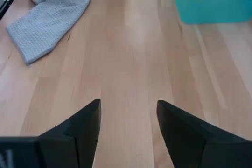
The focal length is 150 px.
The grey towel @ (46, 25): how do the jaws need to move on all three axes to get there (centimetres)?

left by 19.4 cm, up by 6.0 cm, forward by 34.9 cm

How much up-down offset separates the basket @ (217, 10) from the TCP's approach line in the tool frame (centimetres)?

up by 9.3 cm

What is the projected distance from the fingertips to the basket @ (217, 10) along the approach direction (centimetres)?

30.1 cm

